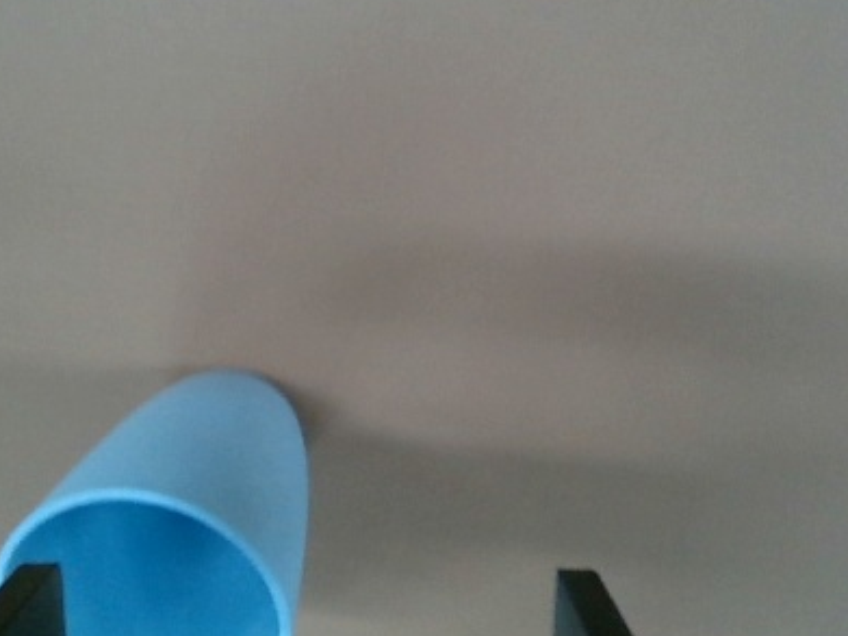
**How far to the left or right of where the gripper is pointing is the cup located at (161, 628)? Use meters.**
left 0.051 m

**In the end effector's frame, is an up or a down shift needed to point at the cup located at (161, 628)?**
down

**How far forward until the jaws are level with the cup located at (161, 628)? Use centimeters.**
7.8 cm

